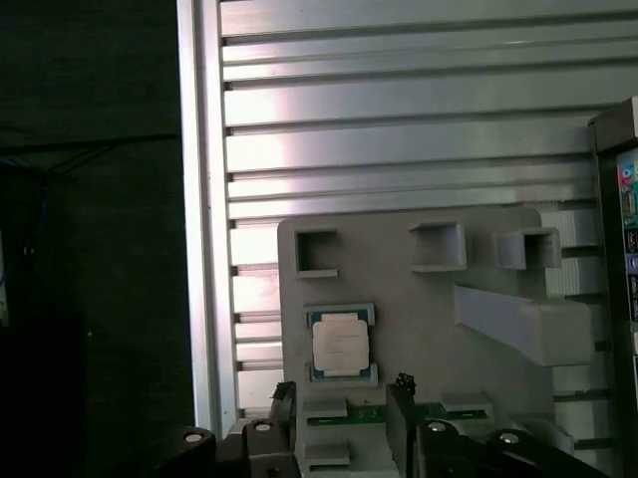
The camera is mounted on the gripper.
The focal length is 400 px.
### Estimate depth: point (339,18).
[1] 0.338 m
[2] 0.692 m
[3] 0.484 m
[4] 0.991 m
1

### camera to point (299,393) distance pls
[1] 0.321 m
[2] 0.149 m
1

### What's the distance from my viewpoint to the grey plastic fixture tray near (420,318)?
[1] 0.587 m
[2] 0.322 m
2

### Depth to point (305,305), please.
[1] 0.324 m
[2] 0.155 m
1

